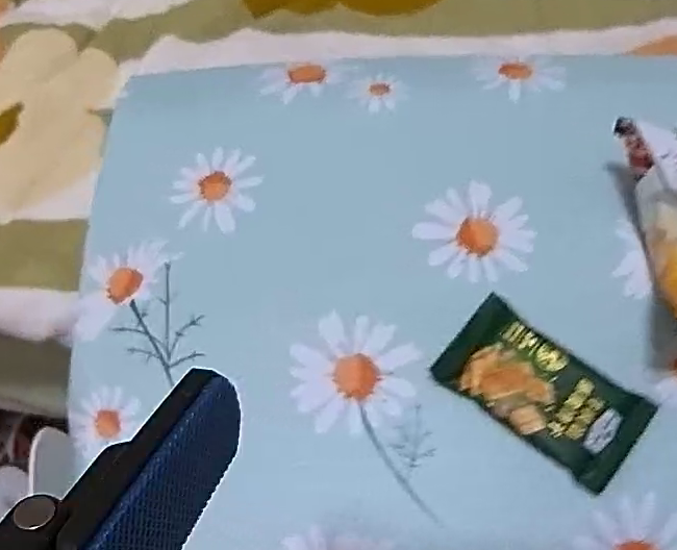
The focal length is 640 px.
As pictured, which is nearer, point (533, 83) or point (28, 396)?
point (533, 83)

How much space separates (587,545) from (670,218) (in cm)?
16.3

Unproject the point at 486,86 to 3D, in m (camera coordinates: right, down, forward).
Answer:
(0.089, -0.115, 0.373)

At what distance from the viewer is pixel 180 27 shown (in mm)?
644

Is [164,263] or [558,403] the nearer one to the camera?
[558,403]

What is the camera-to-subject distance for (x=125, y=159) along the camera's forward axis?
366 millimetres

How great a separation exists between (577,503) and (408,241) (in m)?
0.154

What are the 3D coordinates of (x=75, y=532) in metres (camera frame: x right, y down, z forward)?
(-0.038, 0.035, 0.078)

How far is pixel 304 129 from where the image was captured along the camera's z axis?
366 mm

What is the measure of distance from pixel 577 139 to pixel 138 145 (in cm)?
26.2

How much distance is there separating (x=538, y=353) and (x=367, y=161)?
0.141 m

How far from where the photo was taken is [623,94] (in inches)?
14.28

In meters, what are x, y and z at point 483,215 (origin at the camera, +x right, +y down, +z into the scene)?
(0.077, -0.032, 0.332)

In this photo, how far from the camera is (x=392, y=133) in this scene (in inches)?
14.19

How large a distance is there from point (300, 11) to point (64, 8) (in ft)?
1.029

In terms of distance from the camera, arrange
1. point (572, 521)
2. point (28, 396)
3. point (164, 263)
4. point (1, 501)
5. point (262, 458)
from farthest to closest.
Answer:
point (1, 501), point (28, 396), point (164, 263), point (262, 458), point (572, 521)

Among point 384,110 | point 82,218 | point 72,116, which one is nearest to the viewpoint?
point 384,110

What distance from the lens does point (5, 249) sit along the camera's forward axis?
1.778 ft

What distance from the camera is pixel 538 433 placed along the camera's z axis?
0.896 ft

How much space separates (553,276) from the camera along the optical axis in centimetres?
31.3

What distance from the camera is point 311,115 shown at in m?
0.370

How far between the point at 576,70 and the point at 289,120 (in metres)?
0.187

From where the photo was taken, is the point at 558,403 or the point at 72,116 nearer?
the point at 558,403
